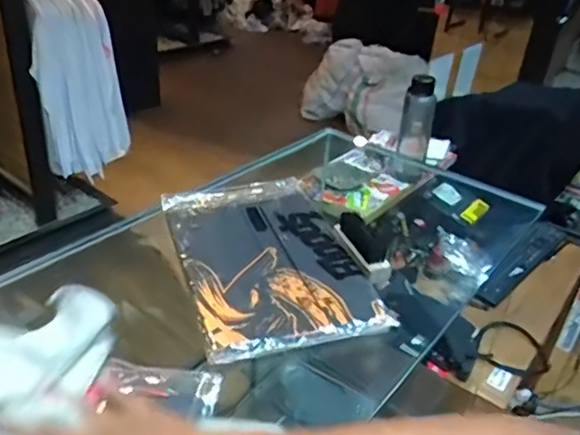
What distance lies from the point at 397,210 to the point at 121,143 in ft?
5.186

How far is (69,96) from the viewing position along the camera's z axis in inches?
91.45

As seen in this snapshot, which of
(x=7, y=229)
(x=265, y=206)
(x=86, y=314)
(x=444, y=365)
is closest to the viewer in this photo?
(x=86, y=314)

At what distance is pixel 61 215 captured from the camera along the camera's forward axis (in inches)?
102.33

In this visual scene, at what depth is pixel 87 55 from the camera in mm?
2320

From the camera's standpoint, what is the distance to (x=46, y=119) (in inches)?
91.64

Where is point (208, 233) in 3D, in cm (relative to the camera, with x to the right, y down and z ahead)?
(-9.9, 2.0, 67.6)

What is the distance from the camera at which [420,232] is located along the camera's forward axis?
1362 millimetres

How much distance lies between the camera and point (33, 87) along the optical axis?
227.0 cm

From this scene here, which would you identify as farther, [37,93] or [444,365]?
[37,93]

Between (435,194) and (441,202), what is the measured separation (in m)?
0.027

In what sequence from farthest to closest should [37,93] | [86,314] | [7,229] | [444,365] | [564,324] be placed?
[7,229] → [37,93] → [564,324] → [444,365] → [86,314]

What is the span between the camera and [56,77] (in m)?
2.278

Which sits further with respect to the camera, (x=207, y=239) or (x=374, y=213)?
(x=374, y=213)

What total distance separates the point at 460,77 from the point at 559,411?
3.941 feet

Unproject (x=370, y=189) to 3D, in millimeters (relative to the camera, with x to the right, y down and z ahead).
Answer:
(169, -59, 1171)

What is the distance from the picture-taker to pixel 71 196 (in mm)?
2656

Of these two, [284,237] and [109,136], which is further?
[109,136]

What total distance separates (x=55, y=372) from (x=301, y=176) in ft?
2.491

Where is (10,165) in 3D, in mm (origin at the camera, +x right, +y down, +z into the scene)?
(-1207, -225, 2408)

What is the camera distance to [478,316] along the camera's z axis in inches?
48.72

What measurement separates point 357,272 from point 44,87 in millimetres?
2052

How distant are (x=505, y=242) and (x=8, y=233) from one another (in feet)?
6.979
